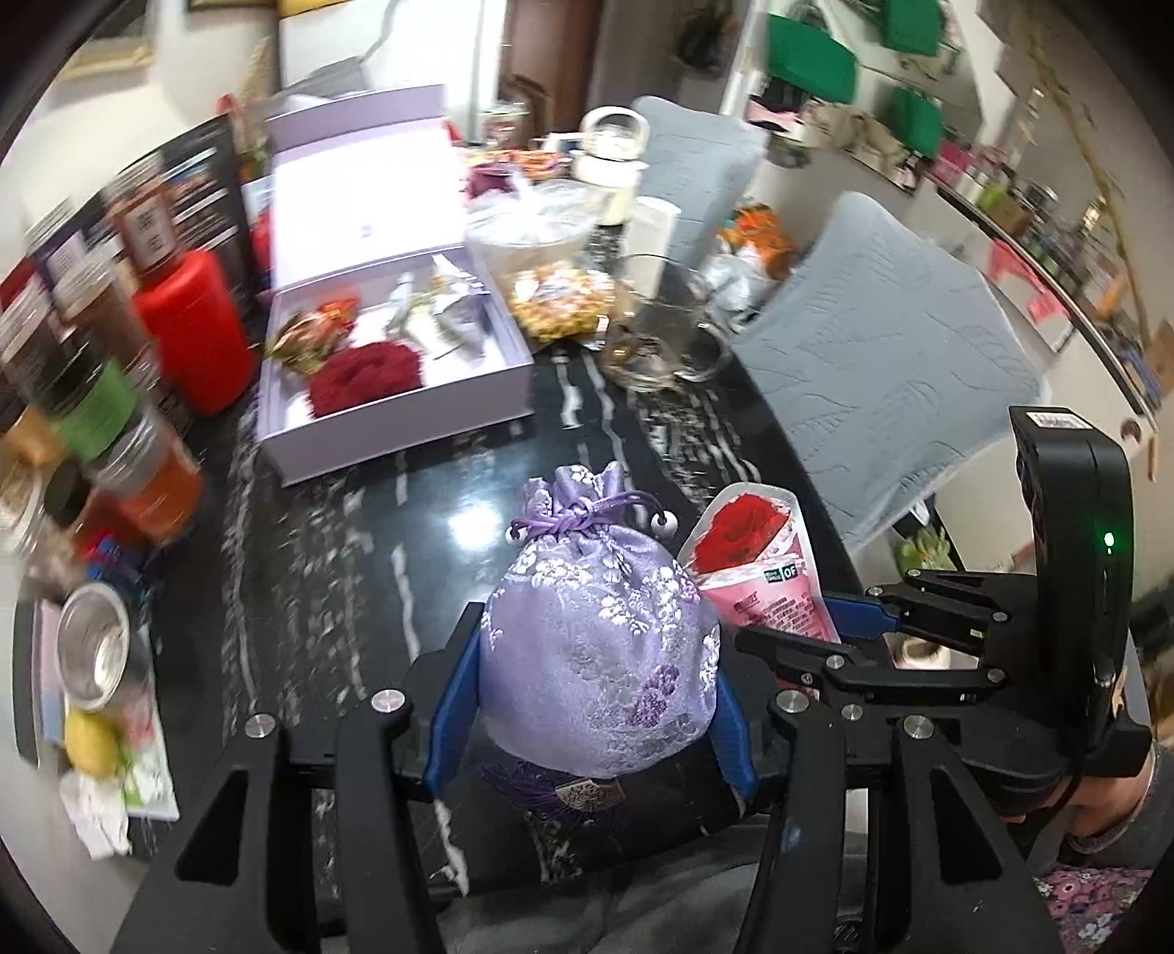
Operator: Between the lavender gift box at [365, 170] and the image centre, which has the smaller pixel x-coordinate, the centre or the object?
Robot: The object
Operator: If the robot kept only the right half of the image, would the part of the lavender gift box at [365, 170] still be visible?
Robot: No
